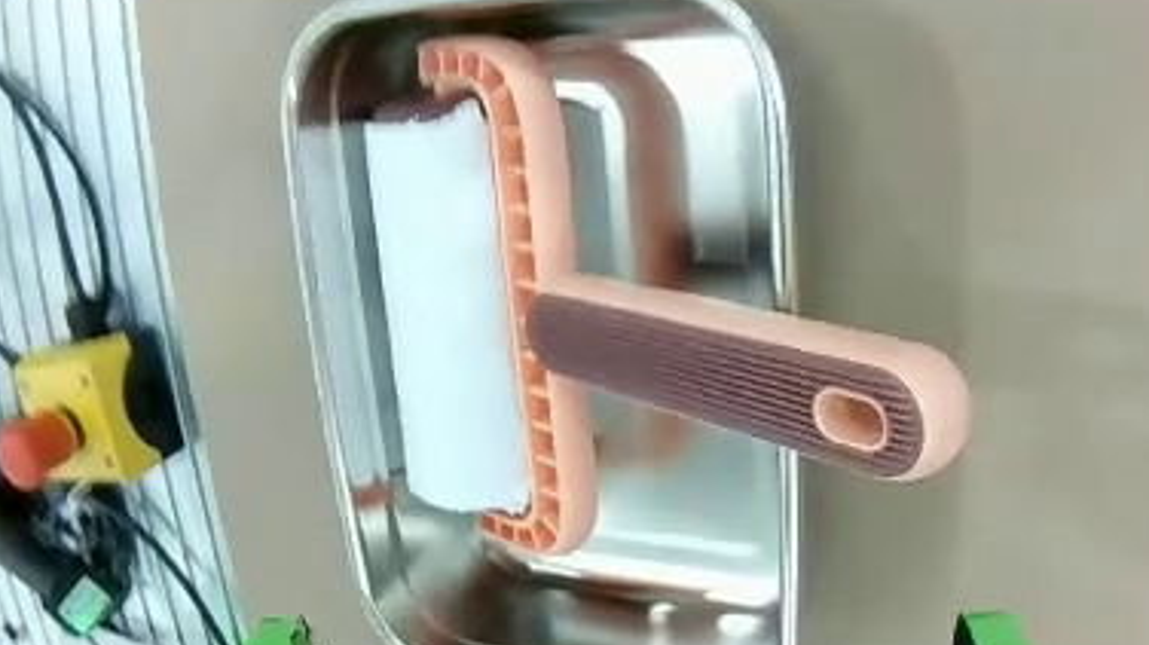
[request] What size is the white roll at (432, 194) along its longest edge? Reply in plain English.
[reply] 101 mm end to end.
